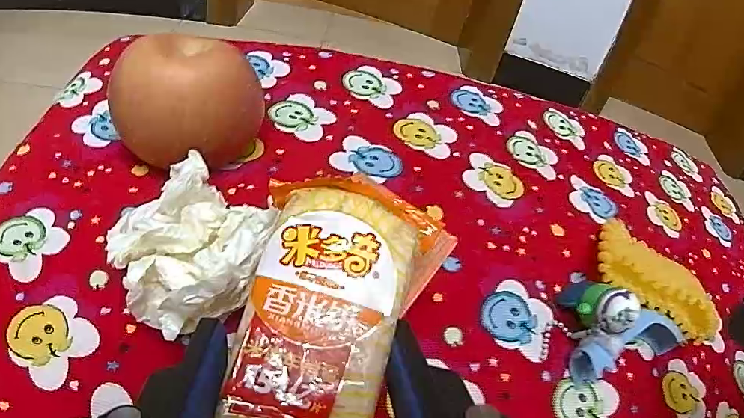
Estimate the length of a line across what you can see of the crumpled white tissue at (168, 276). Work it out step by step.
True size ≈ 5.0 cm
Edges: (136, 320), (225, 202)
Apparent size = √((225 − 136)² + (320 − 202)²) = 148 px
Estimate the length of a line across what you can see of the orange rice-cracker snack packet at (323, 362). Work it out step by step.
True size ≈ 3.7 cm
Edges: (233, 339), (384, 379)
Apparent size = √((384 − 233)² + (379 − 339)²) = 156 px
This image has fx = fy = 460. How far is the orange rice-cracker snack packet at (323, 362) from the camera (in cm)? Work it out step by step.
Distance = focal length × true size / apparent size = 460 × 3.7 / 156 = 10.9 cm
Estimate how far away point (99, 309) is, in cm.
16.2
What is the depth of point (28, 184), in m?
0.198
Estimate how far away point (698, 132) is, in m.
1.535
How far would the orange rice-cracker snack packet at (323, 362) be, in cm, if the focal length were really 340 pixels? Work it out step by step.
Distance = focal length × true size / apparent size = 340 × 3.7 / 156 = 8.1 cm
